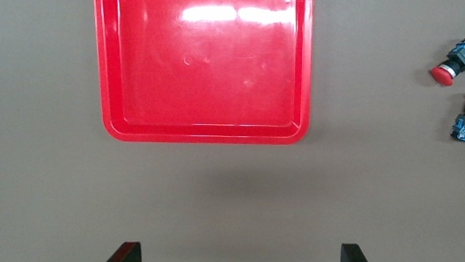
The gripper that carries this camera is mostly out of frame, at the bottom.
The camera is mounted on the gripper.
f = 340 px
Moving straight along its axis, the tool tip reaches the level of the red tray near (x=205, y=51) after 39.8 cm.
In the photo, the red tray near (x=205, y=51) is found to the left of the gripper.
